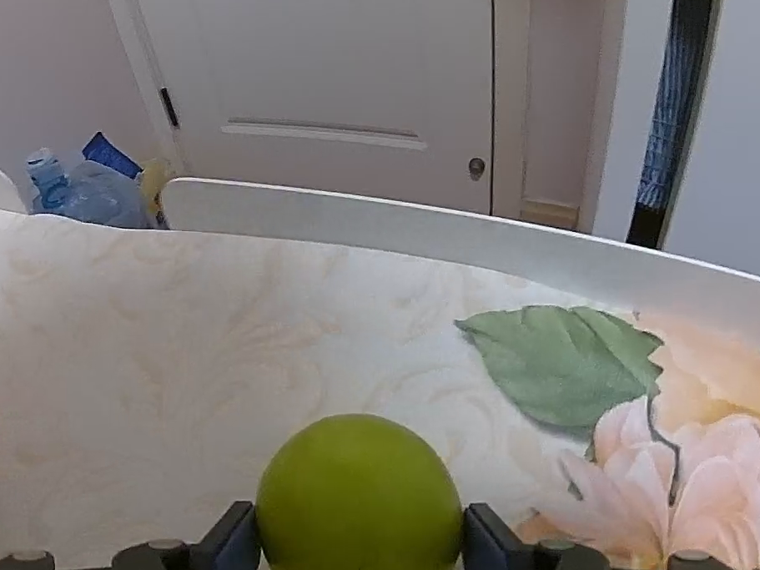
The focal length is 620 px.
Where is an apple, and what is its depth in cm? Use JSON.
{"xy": [359, 520], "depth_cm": 12.0}
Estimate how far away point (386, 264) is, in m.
0.23
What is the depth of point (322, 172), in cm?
137.0
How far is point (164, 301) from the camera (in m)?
0.25
